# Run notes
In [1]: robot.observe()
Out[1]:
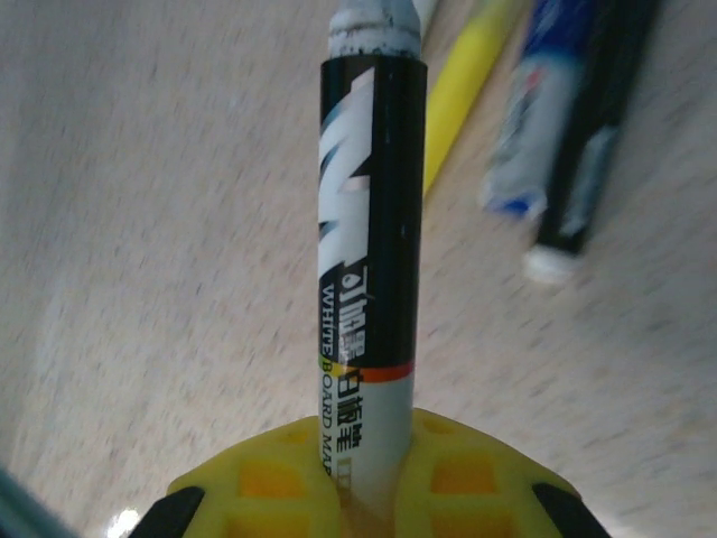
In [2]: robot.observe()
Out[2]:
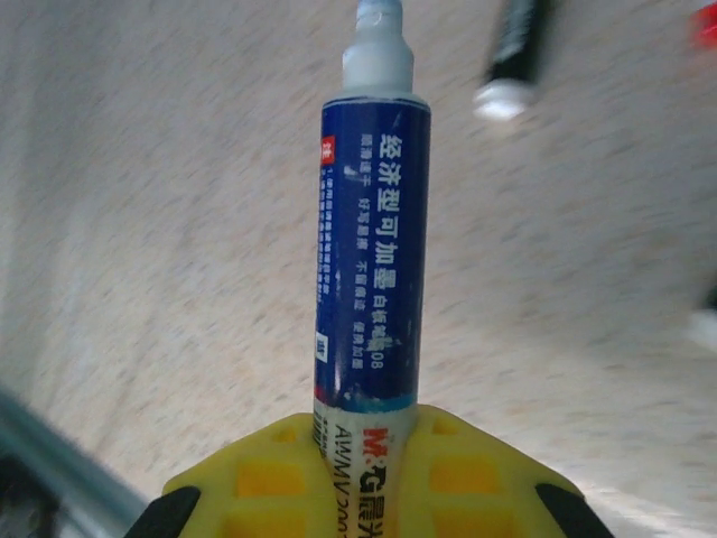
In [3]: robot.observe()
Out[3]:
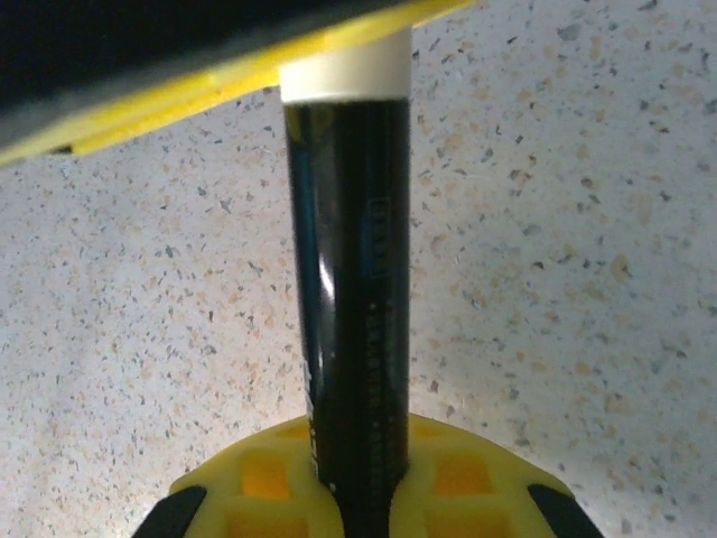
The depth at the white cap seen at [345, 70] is 47 mm.
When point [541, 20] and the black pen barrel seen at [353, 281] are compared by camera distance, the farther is point [541, 20].
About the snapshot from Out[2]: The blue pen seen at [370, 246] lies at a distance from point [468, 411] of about 114 mm.
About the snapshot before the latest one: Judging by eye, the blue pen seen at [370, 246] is 70 mm from the camera.
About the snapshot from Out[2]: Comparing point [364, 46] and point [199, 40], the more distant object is point [199, 40].
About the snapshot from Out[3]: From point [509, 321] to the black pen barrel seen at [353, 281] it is 63 mm.
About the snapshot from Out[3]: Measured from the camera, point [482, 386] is 108 mm away.
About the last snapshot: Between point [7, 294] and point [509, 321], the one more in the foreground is point [509, 321].
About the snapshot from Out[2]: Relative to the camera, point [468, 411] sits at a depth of 161 mm.
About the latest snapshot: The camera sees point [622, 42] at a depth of 90 mm.
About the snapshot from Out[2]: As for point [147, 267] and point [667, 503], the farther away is point [147, 267].
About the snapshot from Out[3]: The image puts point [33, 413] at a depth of 210 mm.
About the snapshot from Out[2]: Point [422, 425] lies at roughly 81 mm from the camera.
